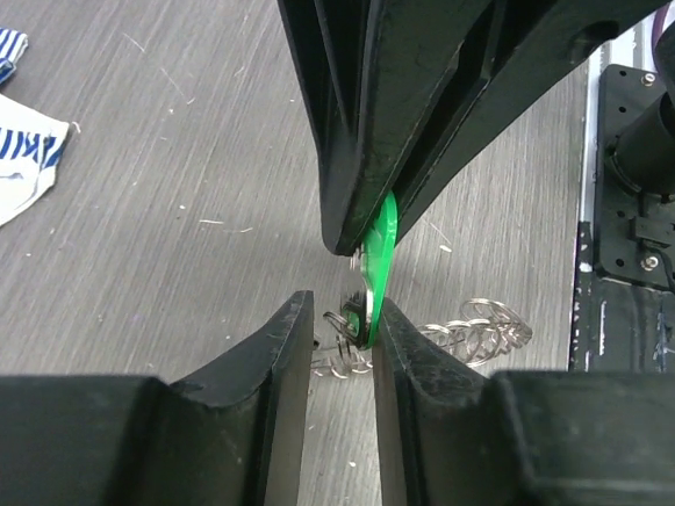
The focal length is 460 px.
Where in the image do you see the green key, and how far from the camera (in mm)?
(379, 248), 114 mm

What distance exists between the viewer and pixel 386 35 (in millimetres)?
72

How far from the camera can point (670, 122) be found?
0.981ft

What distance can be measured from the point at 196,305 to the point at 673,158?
33.9 cm

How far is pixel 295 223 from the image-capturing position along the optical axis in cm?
33.4

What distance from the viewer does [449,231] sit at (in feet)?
1.103

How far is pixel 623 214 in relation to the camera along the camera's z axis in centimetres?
33.8

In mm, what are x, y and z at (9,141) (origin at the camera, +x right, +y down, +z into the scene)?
(-238, -82, 332)

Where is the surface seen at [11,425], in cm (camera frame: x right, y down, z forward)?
(-2.4, 1.2, 3.3)

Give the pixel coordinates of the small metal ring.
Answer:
(344,324)

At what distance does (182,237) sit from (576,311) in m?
0.284

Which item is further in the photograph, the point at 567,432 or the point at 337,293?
the point at 337,293

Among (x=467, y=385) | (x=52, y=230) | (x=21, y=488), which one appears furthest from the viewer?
(x=52, y=230)

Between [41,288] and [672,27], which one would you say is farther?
[41,288]

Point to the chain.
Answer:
[474, 330]

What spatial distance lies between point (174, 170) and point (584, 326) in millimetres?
319

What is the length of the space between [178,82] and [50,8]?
142 millimetres

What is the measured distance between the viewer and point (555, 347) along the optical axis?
12.12 inches

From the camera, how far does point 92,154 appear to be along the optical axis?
0.347 m

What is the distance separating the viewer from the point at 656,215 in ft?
1.098
